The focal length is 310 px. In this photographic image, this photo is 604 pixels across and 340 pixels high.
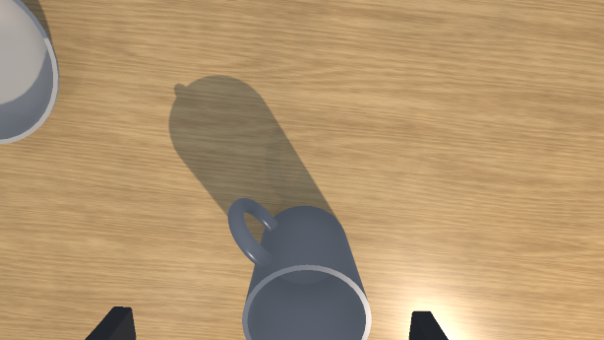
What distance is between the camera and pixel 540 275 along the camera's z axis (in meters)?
0.265

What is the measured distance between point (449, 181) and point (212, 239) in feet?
0.644

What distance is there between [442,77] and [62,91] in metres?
0.278

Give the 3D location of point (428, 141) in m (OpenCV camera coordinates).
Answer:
(0.097, -0.022, 0.236)

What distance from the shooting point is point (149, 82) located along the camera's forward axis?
223mm

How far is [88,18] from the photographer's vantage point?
21.2 cm

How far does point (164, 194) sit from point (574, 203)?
32.9 centimetres

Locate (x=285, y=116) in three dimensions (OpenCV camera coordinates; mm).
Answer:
(-12, -40, 230)

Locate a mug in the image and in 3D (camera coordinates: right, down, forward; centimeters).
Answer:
[300,294], at (-0.1, 10.0, 24.7)

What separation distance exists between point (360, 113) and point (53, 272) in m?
0.288

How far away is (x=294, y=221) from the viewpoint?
21.9 centimetres

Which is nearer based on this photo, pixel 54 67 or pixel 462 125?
pixel 54 67

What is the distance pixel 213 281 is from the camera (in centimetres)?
26.4

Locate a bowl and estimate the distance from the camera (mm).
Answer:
(16, 70), 216 mm

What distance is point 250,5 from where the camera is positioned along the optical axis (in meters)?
0.211

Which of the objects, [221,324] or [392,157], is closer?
[392,157]

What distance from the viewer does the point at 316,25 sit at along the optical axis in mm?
215

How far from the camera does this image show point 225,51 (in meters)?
0.218

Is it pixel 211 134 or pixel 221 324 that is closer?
pixel 211 134
